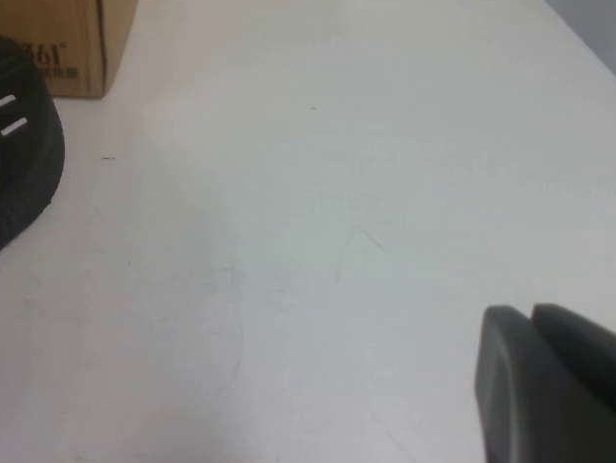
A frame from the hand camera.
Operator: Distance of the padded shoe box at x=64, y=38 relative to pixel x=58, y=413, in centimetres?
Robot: 21.7 centimetres
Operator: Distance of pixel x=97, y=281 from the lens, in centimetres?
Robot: 25.3 centimetres
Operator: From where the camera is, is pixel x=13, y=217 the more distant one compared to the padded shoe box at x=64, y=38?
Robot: No
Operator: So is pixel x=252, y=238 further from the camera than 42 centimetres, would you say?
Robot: No
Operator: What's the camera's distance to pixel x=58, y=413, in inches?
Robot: 8.0 inches
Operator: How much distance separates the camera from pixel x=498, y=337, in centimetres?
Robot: 11.1 centimetres
